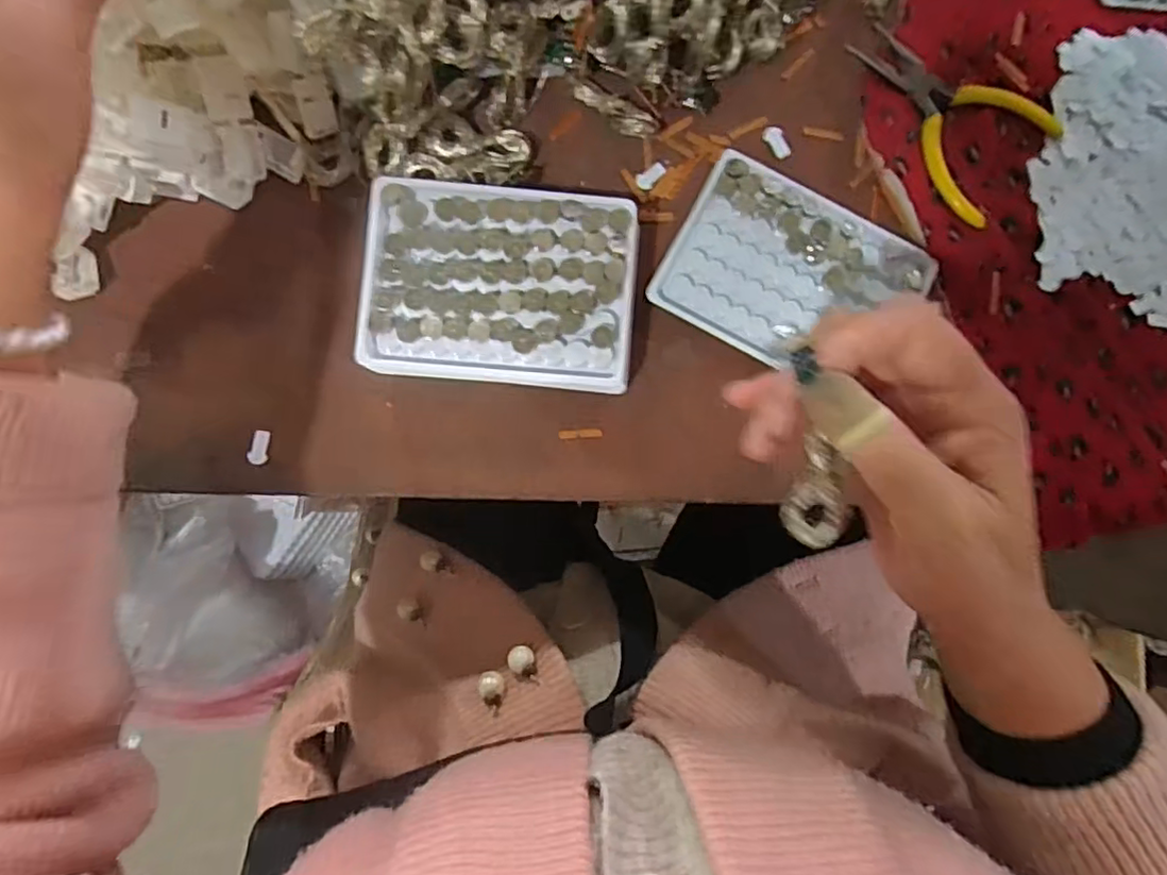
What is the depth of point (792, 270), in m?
0.347
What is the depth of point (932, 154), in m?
0.347
